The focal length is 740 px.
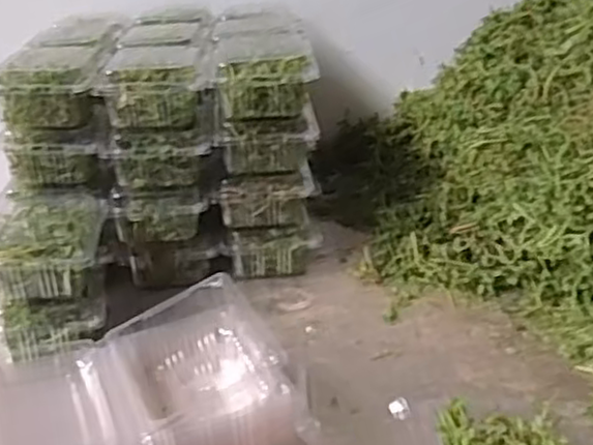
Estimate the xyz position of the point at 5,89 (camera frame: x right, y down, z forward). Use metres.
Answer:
(-0.289, -0.132, 0.713)

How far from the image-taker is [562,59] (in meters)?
0.89

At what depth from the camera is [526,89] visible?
0.91 metres

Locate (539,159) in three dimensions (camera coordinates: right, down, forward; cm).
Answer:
(25.5, -6.6, 80.8)

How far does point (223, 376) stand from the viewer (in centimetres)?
61.2

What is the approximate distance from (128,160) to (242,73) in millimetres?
146

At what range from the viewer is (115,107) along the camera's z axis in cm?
74.0

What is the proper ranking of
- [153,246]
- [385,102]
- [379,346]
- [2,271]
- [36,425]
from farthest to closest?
[385,102], [153,246], [379,346], [2,271], [36,425]

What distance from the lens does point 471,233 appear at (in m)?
0.85

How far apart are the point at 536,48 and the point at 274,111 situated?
0.37m

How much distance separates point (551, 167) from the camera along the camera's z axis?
31.07 inches

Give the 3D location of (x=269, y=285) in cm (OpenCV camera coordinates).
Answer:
(-3.1, 7.1, 83.5)

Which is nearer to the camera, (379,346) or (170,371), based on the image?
(170,371)

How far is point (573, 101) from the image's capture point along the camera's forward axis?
838 millimetres

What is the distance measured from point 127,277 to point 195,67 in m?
0.24

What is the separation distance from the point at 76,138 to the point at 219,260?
206 millimetres

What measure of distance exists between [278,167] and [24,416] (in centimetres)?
36.8

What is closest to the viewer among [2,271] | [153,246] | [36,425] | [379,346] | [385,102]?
[36,425]

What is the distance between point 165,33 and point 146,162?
0.22 m

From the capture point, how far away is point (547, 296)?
2.616 ft

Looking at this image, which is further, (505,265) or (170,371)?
(505,265)

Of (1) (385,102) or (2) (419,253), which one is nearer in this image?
(2) (419,253)

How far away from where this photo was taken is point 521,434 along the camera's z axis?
22.10 inches
